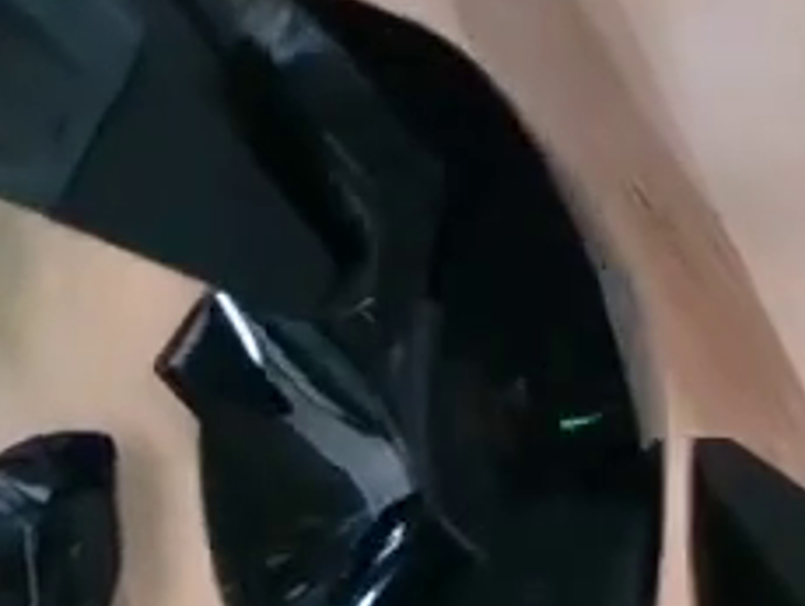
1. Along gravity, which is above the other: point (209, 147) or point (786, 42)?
Point (209, 147)
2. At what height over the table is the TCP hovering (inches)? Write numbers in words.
Nine inches
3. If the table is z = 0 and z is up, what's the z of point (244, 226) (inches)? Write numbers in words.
Nine inches
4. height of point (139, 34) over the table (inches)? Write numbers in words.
Ten inches
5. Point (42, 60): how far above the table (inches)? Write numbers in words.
Ten inches
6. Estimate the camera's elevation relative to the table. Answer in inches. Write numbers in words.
Fourteen inches
